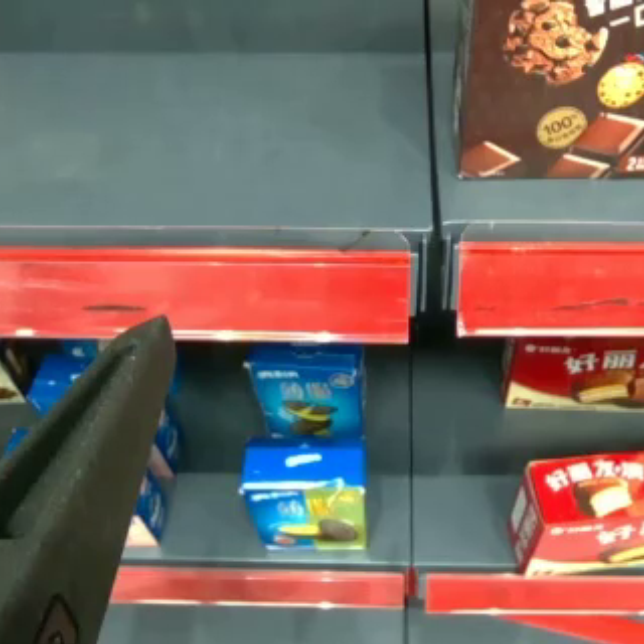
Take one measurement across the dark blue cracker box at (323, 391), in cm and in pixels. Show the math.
Real size ≈ 9.3 cm
Edge pixels: (256, 391), (363, 391)
Apparent size = 363 − 256 = 107 px
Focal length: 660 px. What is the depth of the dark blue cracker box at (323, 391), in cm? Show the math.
Depth = focal length × real size / apparent size = 660 × 9.3 / 107 = 57.4 cm
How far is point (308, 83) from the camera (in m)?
0.330
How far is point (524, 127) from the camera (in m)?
0.258
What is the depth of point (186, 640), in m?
0.683
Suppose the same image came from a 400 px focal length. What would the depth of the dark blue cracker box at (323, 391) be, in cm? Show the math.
Depth = focal length × real size / apparent size = 400 × 9.3 / 107 = 34.8 cm
